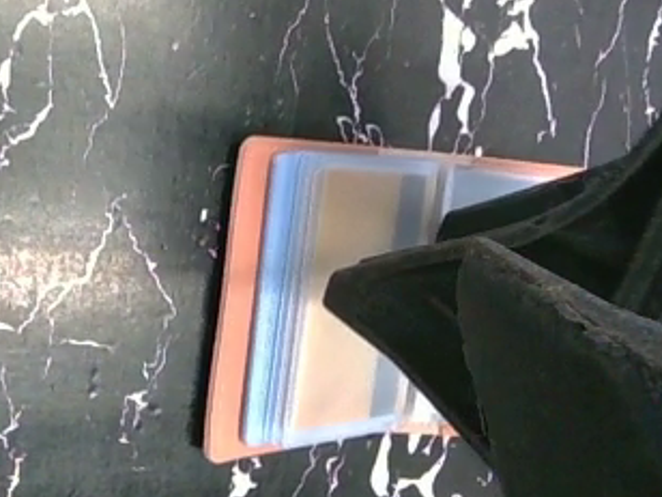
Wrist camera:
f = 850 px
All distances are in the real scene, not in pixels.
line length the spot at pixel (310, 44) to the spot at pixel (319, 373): 10.9 cm
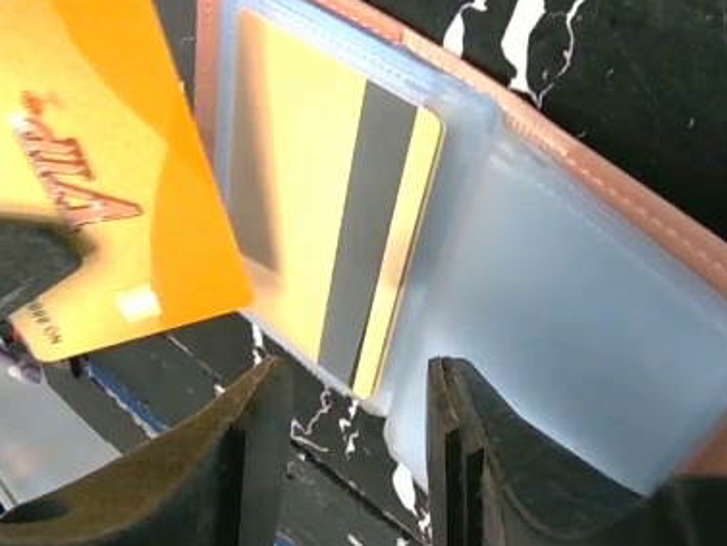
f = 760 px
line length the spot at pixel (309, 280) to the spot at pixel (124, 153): 5.6 cm
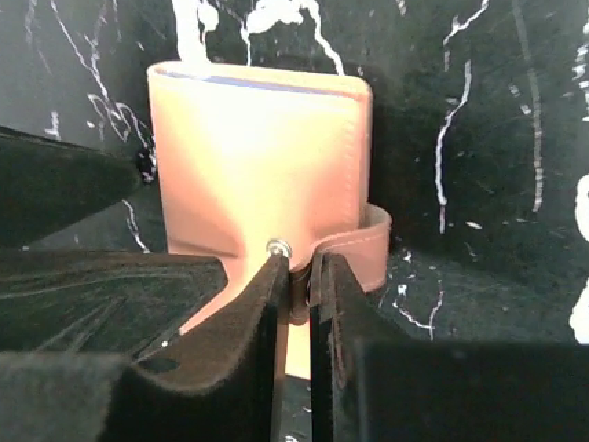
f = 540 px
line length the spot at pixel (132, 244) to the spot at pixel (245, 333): 16.0 cm
